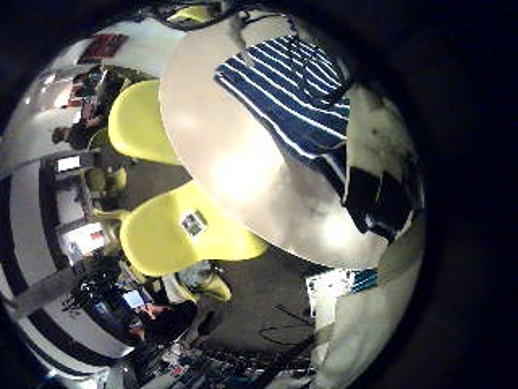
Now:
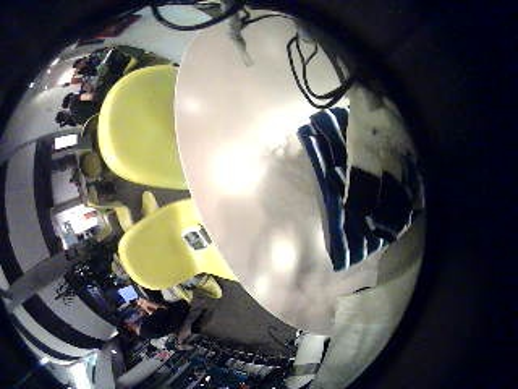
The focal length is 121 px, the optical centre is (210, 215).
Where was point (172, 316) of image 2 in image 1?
[178, 316]
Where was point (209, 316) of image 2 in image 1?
[219, 319]
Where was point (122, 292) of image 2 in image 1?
[126, 297]
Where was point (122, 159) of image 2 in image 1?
[126, 140]
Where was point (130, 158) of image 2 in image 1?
[132, 139]
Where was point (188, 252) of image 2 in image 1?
[187, 239]
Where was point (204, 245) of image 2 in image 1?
[201, 227]
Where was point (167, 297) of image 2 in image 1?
[172, 299]
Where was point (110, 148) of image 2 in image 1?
[118, 134]
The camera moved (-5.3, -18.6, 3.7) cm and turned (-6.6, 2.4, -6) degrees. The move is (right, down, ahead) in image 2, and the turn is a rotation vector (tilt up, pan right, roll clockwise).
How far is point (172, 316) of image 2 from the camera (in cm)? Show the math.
Same point in image 1: (178, 316)
Lens distortion: too large to triangulate
Depth ≈ 90.3 cm
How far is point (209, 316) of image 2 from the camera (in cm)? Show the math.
Same point in image 1: (219, 319)
Lens distortion: too large to triangulate
Depth ≈ 110.2 cm
